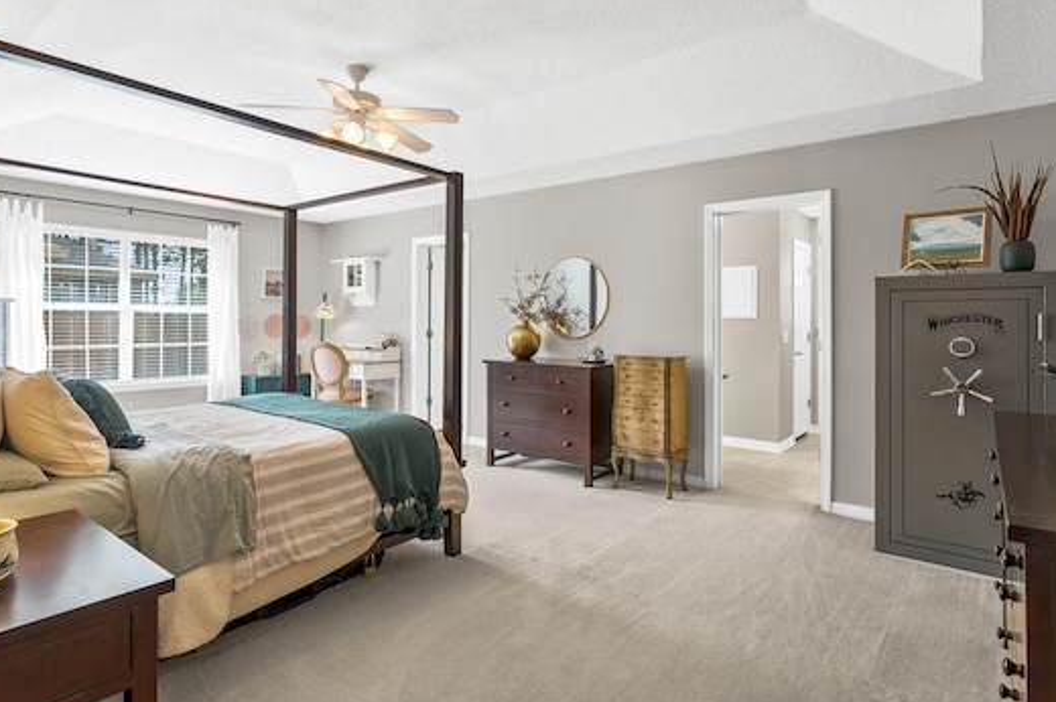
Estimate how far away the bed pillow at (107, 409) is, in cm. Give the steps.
Opposite edges: (78, 378), (133, 449)
Real size ≈ 35.6 cm
Size in pixels = √((133 - 78)² + (449 - 378)²) = 90 px
Focal length ≈ 630 px
Depth = focal length · real size / size in pixels = 630 · 35.6 / 90 = 249.2 cm
